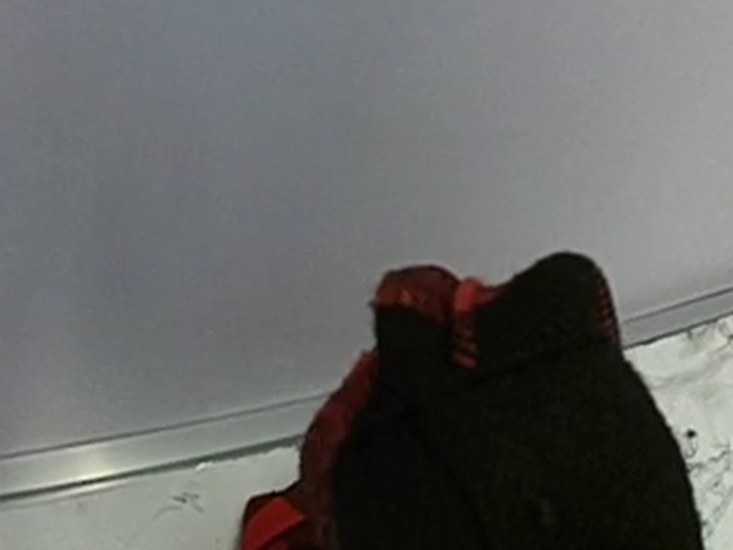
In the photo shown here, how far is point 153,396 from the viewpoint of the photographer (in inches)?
16.87

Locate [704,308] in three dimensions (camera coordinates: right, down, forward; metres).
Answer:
(0.265, 0.030, 0.630)

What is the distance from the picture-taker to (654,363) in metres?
0.579

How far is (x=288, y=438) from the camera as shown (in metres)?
0.471

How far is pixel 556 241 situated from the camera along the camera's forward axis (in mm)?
470

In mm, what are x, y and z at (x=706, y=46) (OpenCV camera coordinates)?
(168, -112, 383)

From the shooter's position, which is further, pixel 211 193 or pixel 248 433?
pixel 248 433

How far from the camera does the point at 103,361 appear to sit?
38.6 centimetres

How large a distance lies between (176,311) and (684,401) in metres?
0.366

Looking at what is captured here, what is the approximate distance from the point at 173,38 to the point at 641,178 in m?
0.294

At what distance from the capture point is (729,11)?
36.7cm

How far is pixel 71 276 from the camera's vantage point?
0.331 m

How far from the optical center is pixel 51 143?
274mm

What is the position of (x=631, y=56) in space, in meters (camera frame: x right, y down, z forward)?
(0.122, -0.100, 0.366)

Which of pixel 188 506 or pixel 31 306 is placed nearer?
pixel 31 306

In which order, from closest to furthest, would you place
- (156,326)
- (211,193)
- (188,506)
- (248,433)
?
(211,193), (156,326), (188,506), (248,433)

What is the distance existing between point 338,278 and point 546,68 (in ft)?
0.465

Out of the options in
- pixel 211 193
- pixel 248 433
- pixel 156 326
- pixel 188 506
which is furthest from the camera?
pixel 248 433

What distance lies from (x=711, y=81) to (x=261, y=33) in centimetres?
25.8

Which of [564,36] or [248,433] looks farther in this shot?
[248,433]

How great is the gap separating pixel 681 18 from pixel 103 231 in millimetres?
270

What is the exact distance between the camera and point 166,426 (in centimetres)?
45.5

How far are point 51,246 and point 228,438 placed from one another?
18.4 centimetres
